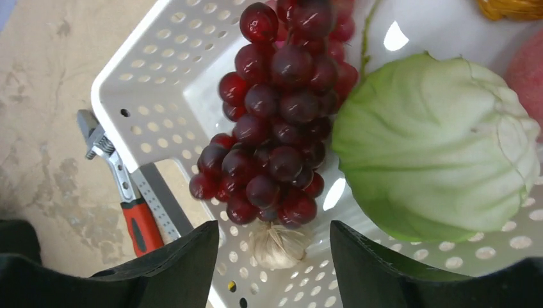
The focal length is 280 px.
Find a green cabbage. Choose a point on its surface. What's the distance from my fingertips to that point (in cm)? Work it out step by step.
Where the fingertips would meet: at (271, 226), depth ≈ 14.6 cm
Green cabbage: at (436, 131), depth ≈ 11.1 cm
Forward = object depth - fingertip depth = 11.1 - 14.6 = -3.5 cm
Right of the fingertips ≈ 6.7 cm
Down from the fingertips ≈ -4.6 cm
Total distance = sqrt(forward^2 + right^2 + down^2) = sqrt((-3.5)^2 + 6.7^2 + (-4.6)^2) = 8.8 cm
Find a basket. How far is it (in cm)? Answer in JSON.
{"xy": [155, 96], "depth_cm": 22.8}
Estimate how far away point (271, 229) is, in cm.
21.5
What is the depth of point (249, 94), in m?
0.151
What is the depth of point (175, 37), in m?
0.182
